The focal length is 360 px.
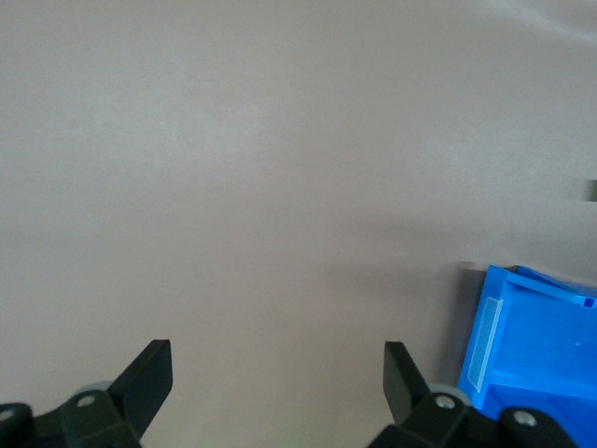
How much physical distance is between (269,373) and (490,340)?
0.359 metres

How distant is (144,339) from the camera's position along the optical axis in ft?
2.000

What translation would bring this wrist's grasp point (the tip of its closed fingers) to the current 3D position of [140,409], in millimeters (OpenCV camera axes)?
(-45, 0, -41)

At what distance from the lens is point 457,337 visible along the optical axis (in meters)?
0.596

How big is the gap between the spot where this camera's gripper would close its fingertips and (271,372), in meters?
0.488

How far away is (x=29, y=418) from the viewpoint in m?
0.103

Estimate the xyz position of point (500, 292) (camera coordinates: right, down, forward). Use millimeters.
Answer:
(302, 98, 545)

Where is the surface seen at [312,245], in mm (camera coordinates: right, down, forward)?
(17, 29, 583)

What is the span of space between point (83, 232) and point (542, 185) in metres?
0.737

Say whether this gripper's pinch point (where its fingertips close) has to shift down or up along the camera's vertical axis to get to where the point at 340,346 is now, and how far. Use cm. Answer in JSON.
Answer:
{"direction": "down", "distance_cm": 13.7}

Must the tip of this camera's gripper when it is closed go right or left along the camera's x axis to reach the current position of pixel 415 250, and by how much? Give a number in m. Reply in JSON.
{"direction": "right", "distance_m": 0.194}

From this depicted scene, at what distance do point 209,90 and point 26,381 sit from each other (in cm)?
58.8

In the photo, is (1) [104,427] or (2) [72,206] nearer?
(1) [104,427]

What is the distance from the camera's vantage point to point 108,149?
0.562 m

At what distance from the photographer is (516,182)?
1.851ft

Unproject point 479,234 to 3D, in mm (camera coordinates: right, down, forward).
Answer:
(285, 11, 574)

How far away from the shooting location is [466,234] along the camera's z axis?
0.574m

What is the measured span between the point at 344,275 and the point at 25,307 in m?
0.538

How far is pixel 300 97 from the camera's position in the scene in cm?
55.0

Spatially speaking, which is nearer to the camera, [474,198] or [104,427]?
[104,427]

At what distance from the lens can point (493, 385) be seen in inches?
23.50

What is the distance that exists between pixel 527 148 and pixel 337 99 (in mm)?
307

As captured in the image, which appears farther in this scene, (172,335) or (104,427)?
(172,335)

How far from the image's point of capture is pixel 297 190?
0.570 meters

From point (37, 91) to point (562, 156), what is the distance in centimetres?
81.9
